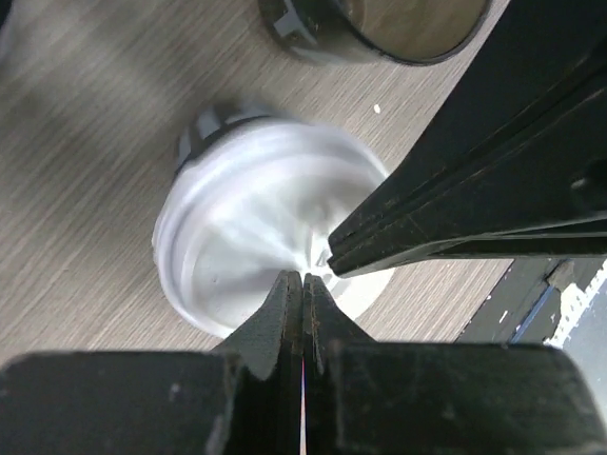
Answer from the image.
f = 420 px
Depth reading at the lidded cup seen at (267, 228)?

14.0 cm

Point (361, 232) vs point (424, 107), which is nearer the lens?

point (361, 232)

Taking depth into account, what's the distance between point (361, 232) and the lidded cup seen at (267, 228)?

3.8 cm

How much is the distance from point (494, 138) to point (451, 4)?

13.5 cm

